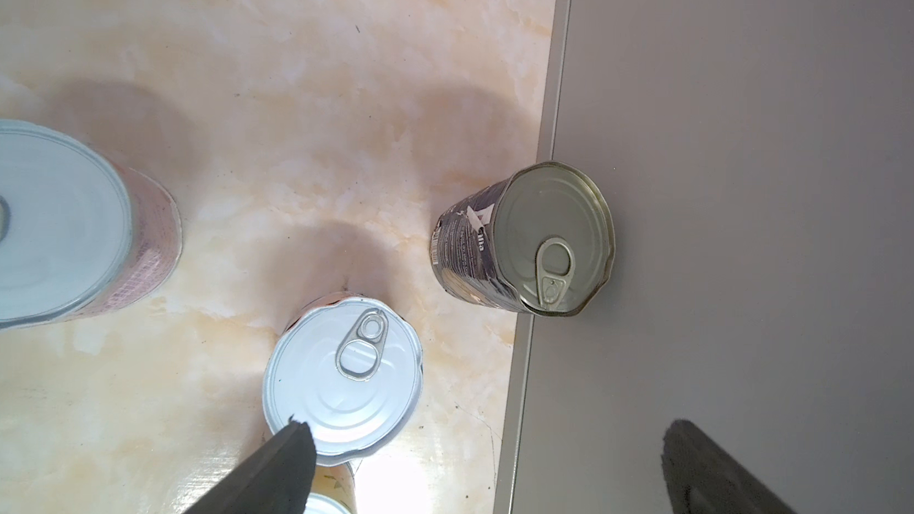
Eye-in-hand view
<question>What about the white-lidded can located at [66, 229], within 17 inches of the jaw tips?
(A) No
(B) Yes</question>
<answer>(B)</answer>
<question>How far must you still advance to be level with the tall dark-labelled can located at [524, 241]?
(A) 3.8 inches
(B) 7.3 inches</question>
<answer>(A)</answer>
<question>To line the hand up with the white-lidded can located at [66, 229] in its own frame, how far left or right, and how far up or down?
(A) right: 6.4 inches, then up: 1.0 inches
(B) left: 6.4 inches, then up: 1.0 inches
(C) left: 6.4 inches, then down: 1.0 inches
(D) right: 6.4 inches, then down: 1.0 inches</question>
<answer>(B)</answer>
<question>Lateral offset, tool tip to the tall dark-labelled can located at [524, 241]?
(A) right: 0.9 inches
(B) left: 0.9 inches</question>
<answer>(A)</answer>
